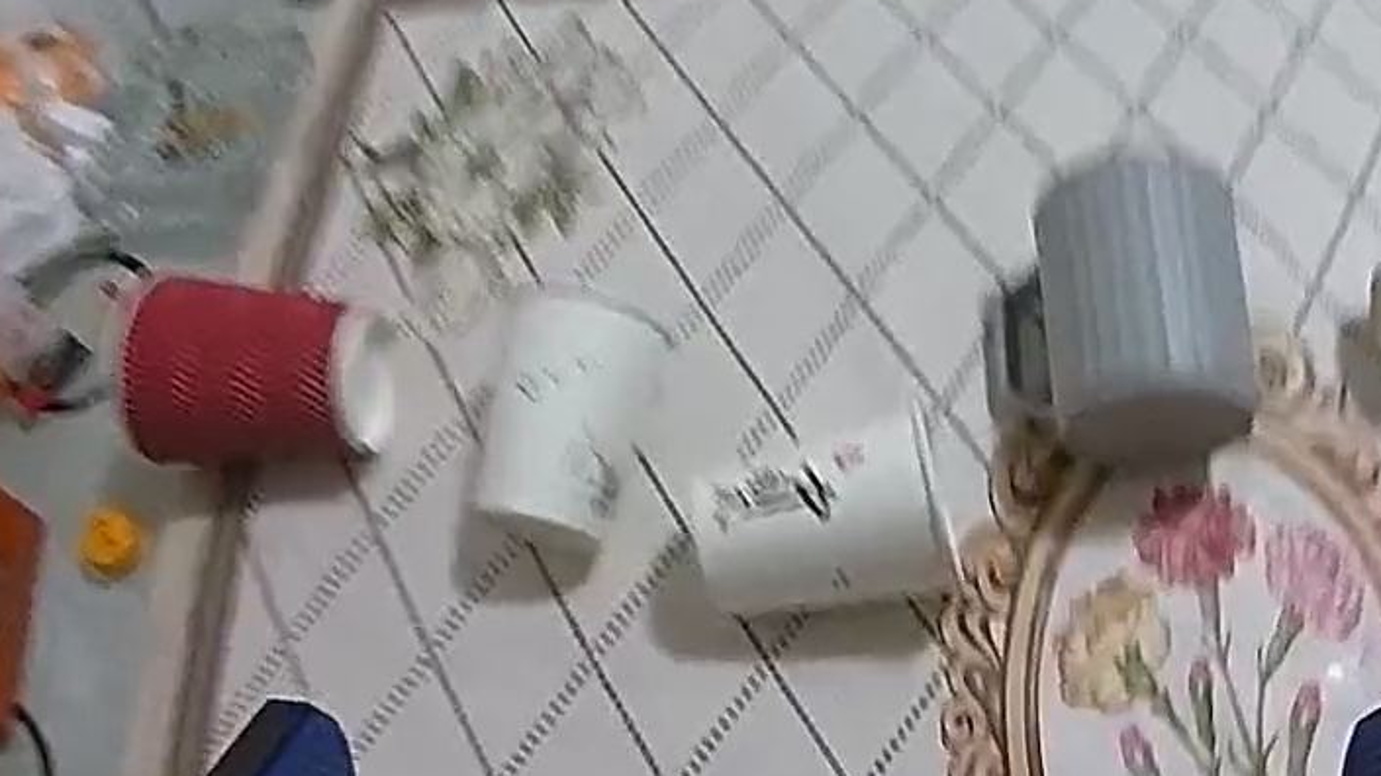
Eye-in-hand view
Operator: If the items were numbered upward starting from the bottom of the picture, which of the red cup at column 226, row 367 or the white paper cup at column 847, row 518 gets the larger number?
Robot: the red cup
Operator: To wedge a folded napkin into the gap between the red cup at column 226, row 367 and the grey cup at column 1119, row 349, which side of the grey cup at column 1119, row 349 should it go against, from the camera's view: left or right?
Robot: left
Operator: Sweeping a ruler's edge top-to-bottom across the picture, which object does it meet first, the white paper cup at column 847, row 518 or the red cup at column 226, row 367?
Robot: the red cup
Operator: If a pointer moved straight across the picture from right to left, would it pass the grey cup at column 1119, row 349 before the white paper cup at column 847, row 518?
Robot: yes
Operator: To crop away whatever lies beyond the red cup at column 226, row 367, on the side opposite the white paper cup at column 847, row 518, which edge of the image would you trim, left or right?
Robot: left
